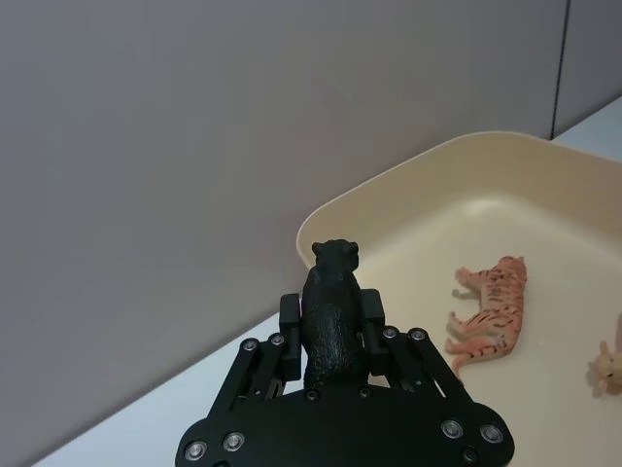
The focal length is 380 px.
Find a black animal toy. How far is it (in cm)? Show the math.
Pixel: (332, 277)
Opposite edges: (302, 314), (360, 311)
Size in the image = sqrt((360 - 302)^2 + (314 - 311)^2) = 58 px
Actual size ≈ 2.5 cm
Depth = focal length * actual size / size in the image = 380 * 2.5 / 58 = 16.4 cm
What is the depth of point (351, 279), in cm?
17.1
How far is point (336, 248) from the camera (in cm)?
18.2
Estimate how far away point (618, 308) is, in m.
0.30
